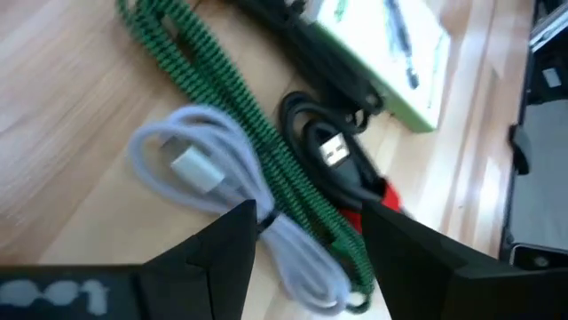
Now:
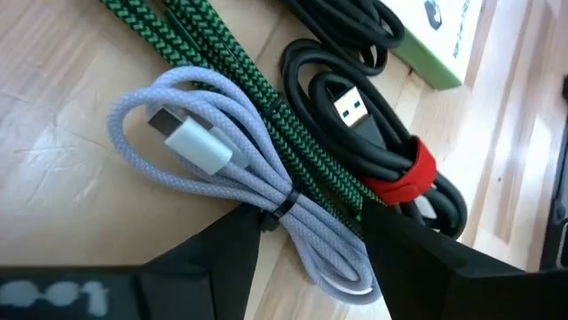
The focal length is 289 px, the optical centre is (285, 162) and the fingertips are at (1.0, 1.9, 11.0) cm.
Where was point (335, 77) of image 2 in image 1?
[323, 125]
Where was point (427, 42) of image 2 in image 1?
[406, 97]
